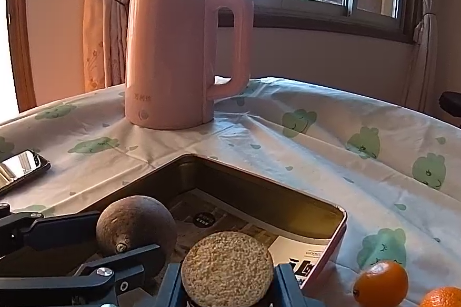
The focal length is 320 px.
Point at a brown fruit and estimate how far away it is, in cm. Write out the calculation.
Location: (136, 226)
Endpoints: (99, 218), (177, 241)
Size in the image = √((177 − 99)² + (241 − 218)²) = 81 px
Real size ≈ 4.8 cm
Distance from the camera = focal length × real size ÷ size in the image = 320 × 4.8 ÷ 81 = 19.0 cm
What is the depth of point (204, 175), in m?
0.288
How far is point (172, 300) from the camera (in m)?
0.094
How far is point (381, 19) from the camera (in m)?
1.706
